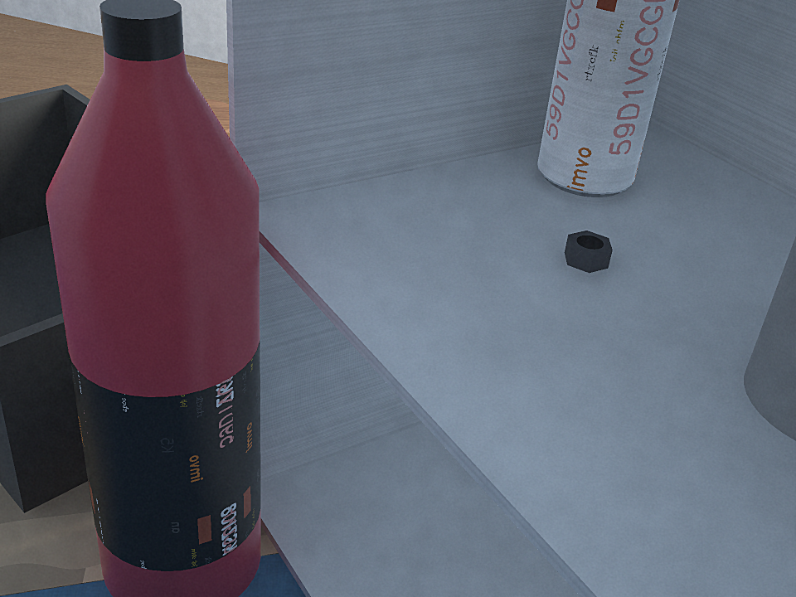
> Depth estimate for the bottle seen at (162, 317), please.
37.8cm.
> Tell me the distance between the camera and the nut seen at (588, 251).
42.1cm.
> Not the pixel distance, the real one: how far is the bottle seen at (162, 317) from the spot at (179, 233)?
3.9cm.
> Depth to the spot at (680, 279), please.
42.7cm.
> In the actual world, the spot at (498, 45) is how far from the nut seen at (588, 251)?
13.4cm.
> What is the depth value of the spot at (498, 45)?
48.6cm.
> Could you check if the spot at (322, 79) is closer to the camera than 90cm? Return a boolean.
True
